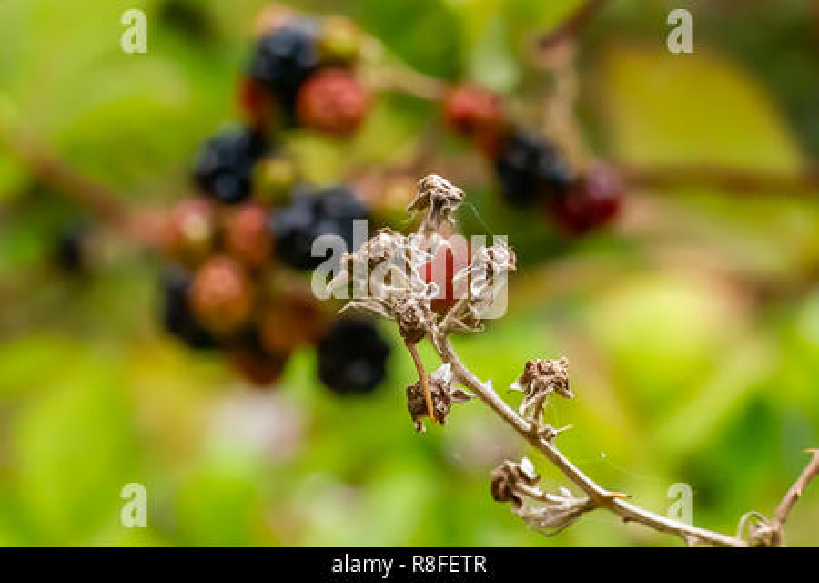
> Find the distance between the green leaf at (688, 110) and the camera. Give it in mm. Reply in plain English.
The distance from the camera to the green leaf at (688, 110) is 445 mm.
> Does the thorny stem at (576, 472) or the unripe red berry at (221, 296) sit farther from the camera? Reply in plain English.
Between the thorny stem at (576, 472) and the unripe red berry at (221, 296), the greater distance from the camera belongs to the unripe red berry.
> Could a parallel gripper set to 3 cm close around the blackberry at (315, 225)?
yep
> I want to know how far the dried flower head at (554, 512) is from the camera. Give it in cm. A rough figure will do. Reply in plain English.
The z-distance from the camera to the dried flower head at (554, 512) is 24 cm.
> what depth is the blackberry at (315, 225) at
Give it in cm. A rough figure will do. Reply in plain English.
The estimated depth of the blackberry at (315, 225) from the camera is 33 cm.
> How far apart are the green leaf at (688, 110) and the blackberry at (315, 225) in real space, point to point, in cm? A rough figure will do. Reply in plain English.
The actual distance between the green leaf at (688, 110) and the blackberry at (315, 225) is close to 15 cm.
